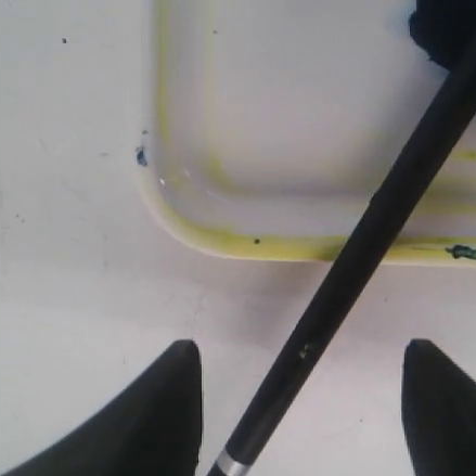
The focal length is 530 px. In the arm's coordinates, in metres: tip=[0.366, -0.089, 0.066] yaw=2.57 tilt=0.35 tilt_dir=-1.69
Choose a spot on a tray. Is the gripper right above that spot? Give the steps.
Tray: at (292, 102)
Where the gripper would land: (319, 342)
Gap right in the picture ≈ -0.011 m
Gap up in the picture ≈ 0.071 m
Picture right, in the arm's axes = (cos(yaw), sin(yaw)) = (cos(2.57), sin(2.57)) = (-0.841, 0.541)
Picture up, in the arm's axes = (-sin(yaw), cos(yaw)) = (-0.541, -0.841)
Move = gap right * picture right + gap up * picture up = -0.011 * (-0.841, 0.541) + 0.071 * (-0.541, -0.841) = (-0.029, -0.066) m
New position = tip + move = (0.366, -0.089) + (-0.029, -0.066) = (0.337, -0.155) m
Distance to move = sqrt((-0.029)^2 + (-0.066)^2) = 0.072 m
Lined up (within 0.02 m)? 0.072 >= 0.02, so no
